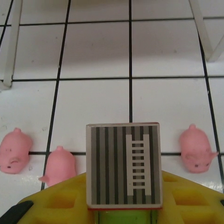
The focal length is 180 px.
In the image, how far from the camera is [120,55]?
0.261 meters

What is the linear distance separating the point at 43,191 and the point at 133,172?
3.6 cm

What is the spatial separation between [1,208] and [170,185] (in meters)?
0.214

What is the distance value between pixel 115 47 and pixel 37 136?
161 millimetres

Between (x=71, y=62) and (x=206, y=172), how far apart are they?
8.76 inches

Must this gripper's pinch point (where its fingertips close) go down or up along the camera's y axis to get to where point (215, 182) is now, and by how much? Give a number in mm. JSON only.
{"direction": "down", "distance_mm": 41}

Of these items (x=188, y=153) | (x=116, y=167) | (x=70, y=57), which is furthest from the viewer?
(x=70, y=57)

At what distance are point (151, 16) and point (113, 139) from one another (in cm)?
27.4

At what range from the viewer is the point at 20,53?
0.280 metres

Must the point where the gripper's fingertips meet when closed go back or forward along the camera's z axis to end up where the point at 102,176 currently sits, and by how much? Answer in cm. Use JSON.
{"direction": "back", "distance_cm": 3.0}

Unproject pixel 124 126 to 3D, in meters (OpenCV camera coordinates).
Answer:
(0.004, 0.005, 0.064)

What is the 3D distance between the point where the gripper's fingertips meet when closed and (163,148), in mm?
130

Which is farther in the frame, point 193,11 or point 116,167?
point 193,11

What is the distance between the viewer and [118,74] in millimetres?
251

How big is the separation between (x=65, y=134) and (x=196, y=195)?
18.5 cm

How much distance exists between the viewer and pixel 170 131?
0.712 ft

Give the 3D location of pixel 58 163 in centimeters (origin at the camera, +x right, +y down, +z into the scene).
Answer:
(-5.5, 5.3, 19.2)

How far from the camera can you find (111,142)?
0.063 m

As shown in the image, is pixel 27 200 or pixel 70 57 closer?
pixel 27 200

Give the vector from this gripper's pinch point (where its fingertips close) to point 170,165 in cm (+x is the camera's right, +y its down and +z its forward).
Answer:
(5.9, 2.5, 11.2)

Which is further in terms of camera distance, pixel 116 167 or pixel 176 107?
pixel 176 107

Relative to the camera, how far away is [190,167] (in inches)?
7.37

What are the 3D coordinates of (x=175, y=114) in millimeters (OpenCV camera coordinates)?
(79, 3, 224)

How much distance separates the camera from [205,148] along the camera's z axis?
18.2 centimetres

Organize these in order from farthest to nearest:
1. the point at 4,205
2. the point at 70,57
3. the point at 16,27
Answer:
the point at 16,27 > the point at 70,57 > the point at 4,205

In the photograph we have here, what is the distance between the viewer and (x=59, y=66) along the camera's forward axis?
10.44 inches

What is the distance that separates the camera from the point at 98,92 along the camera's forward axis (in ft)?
0.803
